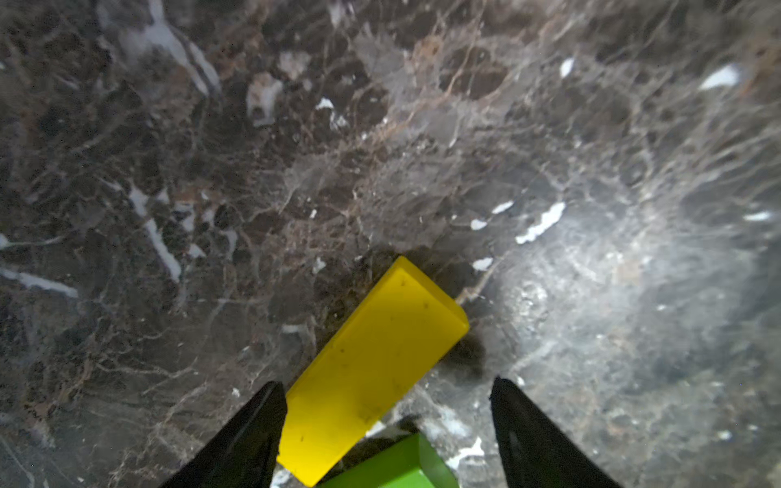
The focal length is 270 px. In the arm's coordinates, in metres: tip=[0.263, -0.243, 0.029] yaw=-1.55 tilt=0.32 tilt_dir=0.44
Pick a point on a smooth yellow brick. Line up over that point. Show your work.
Smooth yellow brick: pixel (371, 367)
Where the gripper would land: (384, 391)
Error right in the picture ≈ -0.004 m
Error up in the picture ≈ 0.009 m
Picture right, in the arm's axes = (cos(yaw), sin(yaw)) = (cos(-1.55), sin(-1.55)) = (0.021, -1.000)
Picture up, in the arm's axes = (-sin(yaw), cos(yaw)) = (1.000, 0.021)
Move = error right × picture right + error up × picture up = -0.004 × (0.021, -1.000) + 0.009 × (1.000, 0.021) = (0.009, 0.004) m
Goal = tip + move = (0.263, -0.243) + (0.009, 0.004) = (0.272, -0.239) m
Length of the move = √(0.009² + 0.004²) = 0.010 m
Lined up already (within 0.02 m)? 0.010 < 0.02, so yes
